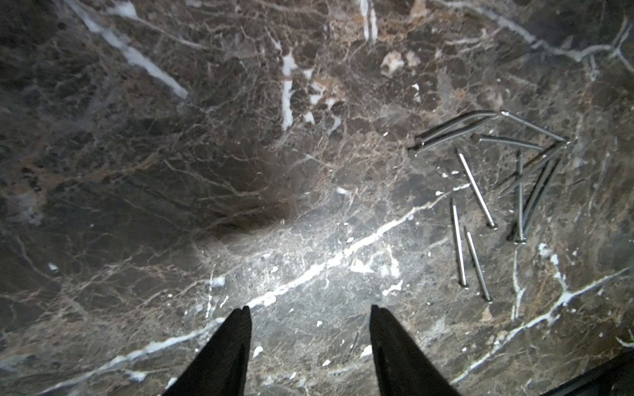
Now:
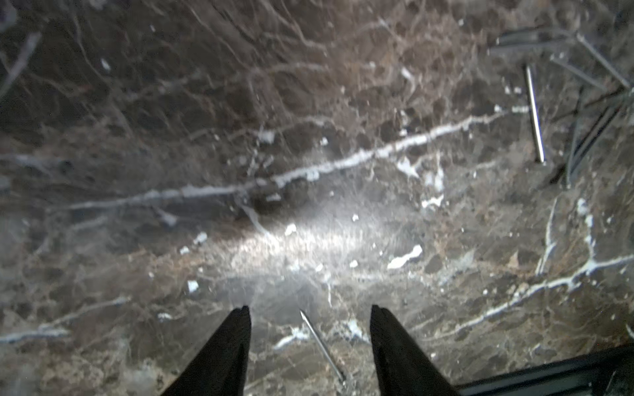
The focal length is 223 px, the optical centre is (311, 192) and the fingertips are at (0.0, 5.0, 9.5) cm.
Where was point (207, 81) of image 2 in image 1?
[152, 252]
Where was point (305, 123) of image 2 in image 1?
[253, 259]
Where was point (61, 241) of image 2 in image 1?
out of view
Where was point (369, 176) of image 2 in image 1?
[325, 285]
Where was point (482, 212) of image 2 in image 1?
[445, 282]
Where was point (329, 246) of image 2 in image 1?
[298, 355]
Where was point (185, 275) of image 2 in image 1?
out of view
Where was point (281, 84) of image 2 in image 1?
[222, 234]
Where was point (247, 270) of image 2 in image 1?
out of view
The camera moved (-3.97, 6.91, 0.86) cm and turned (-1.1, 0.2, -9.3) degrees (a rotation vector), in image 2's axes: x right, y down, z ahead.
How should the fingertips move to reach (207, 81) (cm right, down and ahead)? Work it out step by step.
In image 1: (152, 252)
Lens distortion: small, but non-square pixels can throw off triangulation
Depth: about 11.7 cm
Right of the camera: about -5.5 cm
Down from the camera: about -5.5 cm
From the fingertips = (right, down, depth) - fingertips = (-5.5, -5.5, 11.7) - (0.0, 5.0, 9.5) = (-5.5, -10.5, 2.2) cm
Between the fingers? no
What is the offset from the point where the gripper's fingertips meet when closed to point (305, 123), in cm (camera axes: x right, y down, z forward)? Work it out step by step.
In image 1: (253, 259)
Lens distortion: small
Corrected for the turn = (253, 259) rotated by (1.1, -0.2, 9.3) degrees = (243, 244)
Shift in y = 244 - 123 = 121 px
Pixels from centre = 244 - 192 = 52 px
Depth = (focal length * move down - pixels from centre * move ahead) / shift = (223 * 6.91 - 52 * 0.86) / 121 = (1540.93 - 44.72) / 121 = 1496.21 / 121 = 12.4 cm
Right of the camera: about -0.3 cm
Down from the camera: about -3.6 cm
From the fingertips = (right, down, depth) - fingertips = (-0.3, -3.6, 12.4) - (0.0, 5.0, 9.5) = (-0.3, -8.6, 2.9) cm
Between the fingers? no
